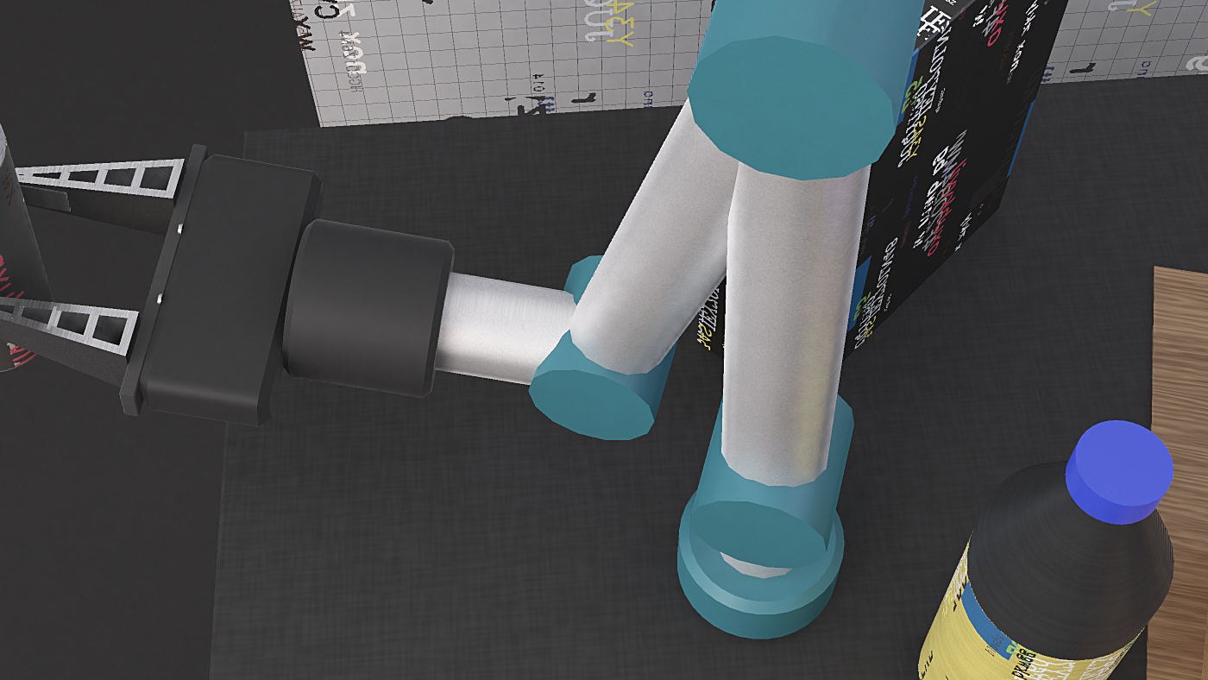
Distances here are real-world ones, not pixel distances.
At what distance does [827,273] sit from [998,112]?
258 millimetres

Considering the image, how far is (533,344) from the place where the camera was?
0.64m

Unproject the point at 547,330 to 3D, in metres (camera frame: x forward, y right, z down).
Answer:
(0.638, -0.023, -0.004)

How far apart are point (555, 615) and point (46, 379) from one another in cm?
121.2

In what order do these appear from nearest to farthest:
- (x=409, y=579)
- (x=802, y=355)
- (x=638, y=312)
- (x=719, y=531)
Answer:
(x=802, y=355) → (x=638, y=312) → (x=719, y=531) → (x=409, y=579)

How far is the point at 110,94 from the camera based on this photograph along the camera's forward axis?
6.421 feet

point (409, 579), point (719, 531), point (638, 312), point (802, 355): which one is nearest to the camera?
point (802, 355)

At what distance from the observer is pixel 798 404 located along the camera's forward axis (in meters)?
0.54

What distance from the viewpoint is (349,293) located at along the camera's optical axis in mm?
619

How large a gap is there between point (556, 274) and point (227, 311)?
0.651 ft

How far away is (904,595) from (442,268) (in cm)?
24.7

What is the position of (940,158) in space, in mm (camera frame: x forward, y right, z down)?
(672, 143, -77)

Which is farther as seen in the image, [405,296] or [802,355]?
[405,296]

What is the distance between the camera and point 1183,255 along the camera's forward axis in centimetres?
78.3

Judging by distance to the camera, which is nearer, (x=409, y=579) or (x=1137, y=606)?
(x=1137, y=606)

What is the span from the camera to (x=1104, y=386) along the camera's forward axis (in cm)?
74.3

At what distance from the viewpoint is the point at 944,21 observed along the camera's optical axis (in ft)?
1.90

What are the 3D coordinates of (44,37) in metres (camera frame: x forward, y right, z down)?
(2.009, -0.710, -0.384)

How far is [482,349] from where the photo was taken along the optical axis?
638 millimetres

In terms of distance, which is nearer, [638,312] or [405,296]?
[638,312]

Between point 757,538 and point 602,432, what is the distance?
8.9 cm

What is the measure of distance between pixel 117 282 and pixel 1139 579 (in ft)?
4.88

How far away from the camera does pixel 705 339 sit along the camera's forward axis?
75.1 cm
